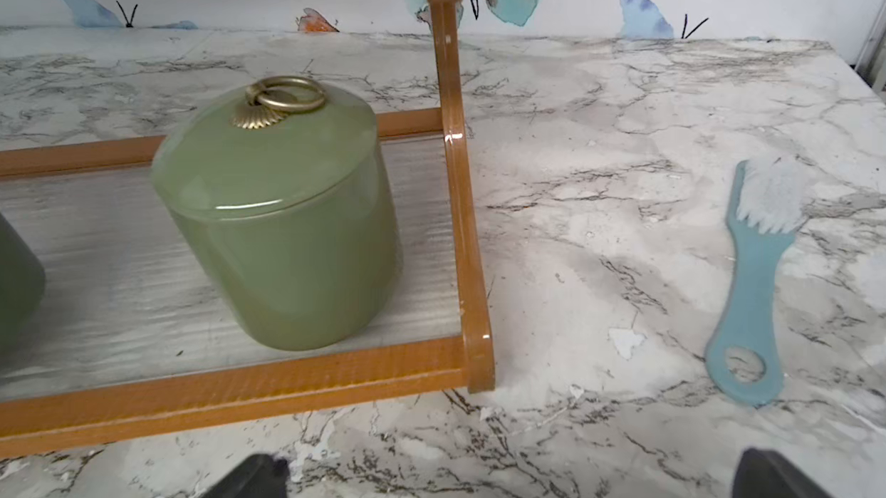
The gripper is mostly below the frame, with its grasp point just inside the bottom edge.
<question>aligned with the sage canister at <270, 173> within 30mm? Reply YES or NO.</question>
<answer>NO</answer>
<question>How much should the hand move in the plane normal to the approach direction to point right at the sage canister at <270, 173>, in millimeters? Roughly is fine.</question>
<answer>It's 73mm left and 31mm up in the gripper's frame.</answer>
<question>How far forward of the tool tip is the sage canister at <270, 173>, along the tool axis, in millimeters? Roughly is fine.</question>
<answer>Estimated 75mm.</answer>
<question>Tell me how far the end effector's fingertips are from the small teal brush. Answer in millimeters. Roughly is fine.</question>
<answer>268mm.</answer>
